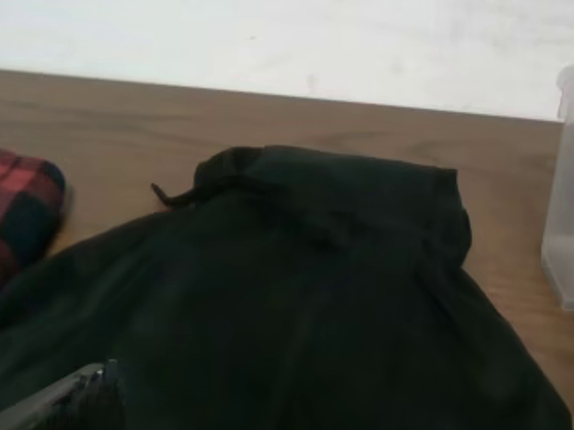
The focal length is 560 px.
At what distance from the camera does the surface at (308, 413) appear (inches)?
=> 9.7 in
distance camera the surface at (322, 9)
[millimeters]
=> 573 mm
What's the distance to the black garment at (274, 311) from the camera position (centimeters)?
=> 28.7 cm
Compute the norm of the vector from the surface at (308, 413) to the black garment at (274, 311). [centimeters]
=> 5.7 cm
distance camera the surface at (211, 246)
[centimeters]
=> 32.6 cm
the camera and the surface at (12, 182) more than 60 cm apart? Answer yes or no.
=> No
